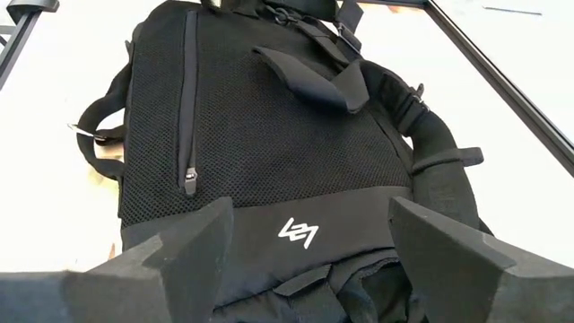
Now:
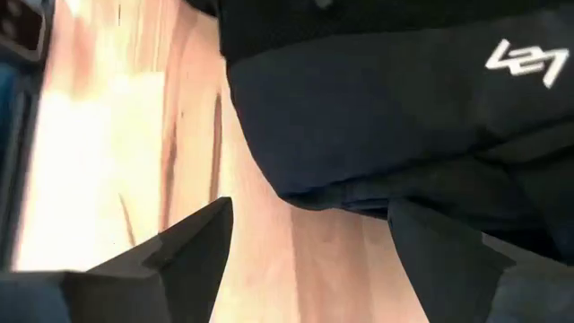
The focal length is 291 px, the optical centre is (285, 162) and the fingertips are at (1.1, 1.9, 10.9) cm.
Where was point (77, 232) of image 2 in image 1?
out of view
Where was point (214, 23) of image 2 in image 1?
[115, 185]
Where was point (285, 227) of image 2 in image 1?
out of view
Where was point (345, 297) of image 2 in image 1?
out of view
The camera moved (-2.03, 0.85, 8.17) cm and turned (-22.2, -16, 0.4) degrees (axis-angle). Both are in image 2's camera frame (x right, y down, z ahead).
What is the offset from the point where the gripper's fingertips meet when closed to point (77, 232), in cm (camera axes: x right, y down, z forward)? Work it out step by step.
Match in image 1: out of view, so can't triangulate
Estimated depth ~ 19.6 cm
Right of the camera ~ -14.2 cm
Down from the camera ~ 4.8 cm
Offset = (right, down, depth) - fingertips = (-14.2, 4.8, 19.6) - (1.1, 1.9, 10.9) = (-15.3, 2.9, 8.7) cm
Between the fingers? no
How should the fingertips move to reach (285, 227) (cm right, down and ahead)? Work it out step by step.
Match in image 1: out of view, so can't triangulate
Estimated depth ~ 18.8 cm
Right of the camera = (x - centre x) * depth / focal length = (285 - 285) * 18.8 / 291 = 0.0 cm
Down from the camera = (y - centre y) * depth / focal length = (227 - 162) * 18.8 / 291 = 4.2 cm
Offset = (right, down, depth) - fingertips = (0.0, 4.2, 18.8) - (1.1, 1.9, 10.9) = (-1.1, 2.3, 7.9) cm
Between the fingers? no
